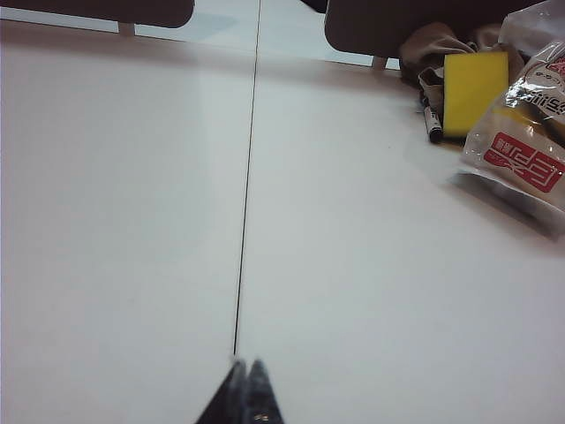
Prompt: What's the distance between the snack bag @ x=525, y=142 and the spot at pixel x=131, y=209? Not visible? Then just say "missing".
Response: 0.338 metres

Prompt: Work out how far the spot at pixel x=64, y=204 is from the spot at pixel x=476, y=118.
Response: 0.430 metres

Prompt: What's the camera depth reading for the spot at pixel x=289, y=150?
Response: 0.414 metres

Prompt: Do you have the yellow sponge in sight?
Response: yes

